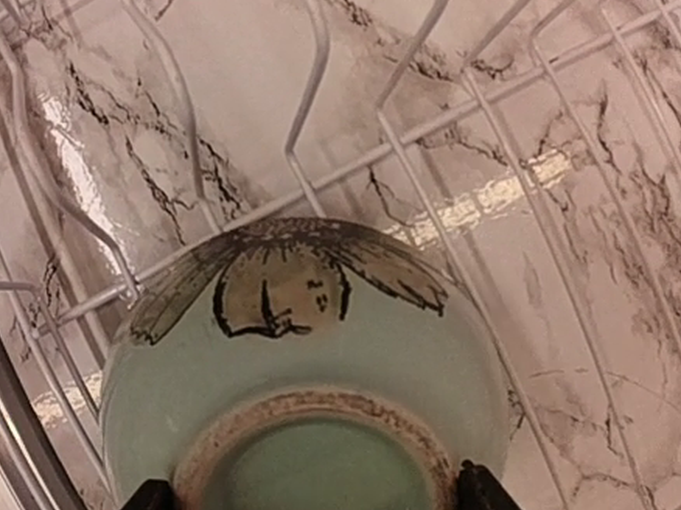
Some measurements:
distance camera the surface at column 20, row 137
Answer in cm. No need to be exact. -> 17 cm.
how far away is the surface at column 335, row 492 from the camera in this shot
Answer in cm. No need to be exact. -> 9 cm.
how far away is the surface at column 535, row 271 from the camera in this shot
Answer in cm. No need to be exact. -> 18 cm.
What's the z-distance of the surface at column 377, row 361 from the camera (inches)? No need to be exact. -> 4 in.
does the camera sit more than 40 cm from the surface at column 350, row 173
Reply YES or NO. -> NO.
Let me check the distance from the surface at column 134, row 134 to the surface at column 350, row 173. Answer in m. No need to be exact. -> 0.08 m.
